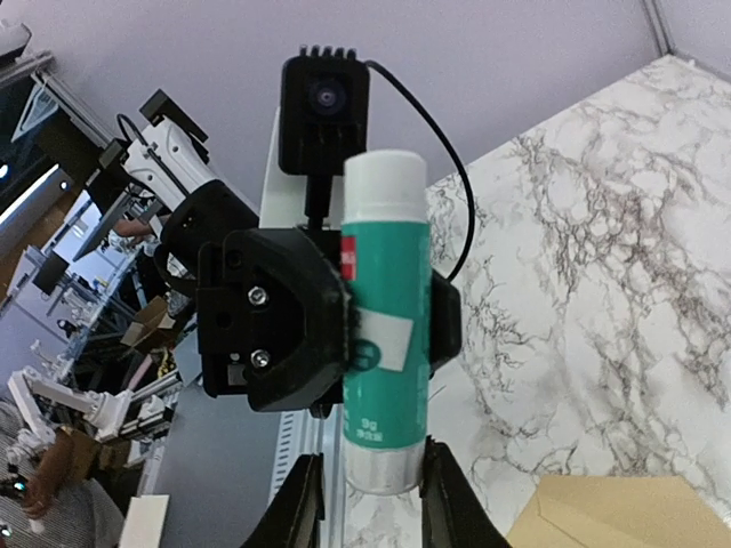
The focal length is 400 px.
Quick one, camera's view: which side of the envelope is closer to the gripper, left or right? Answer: Left.
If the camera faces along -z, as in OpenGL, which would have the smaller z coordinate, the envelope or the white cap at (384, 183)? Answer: The envelope.
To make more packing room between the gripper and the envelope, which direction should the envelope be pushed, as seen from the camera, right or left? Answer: Right.
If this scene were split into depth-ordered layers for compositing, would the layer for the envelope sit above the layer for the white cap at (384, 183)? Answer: No.
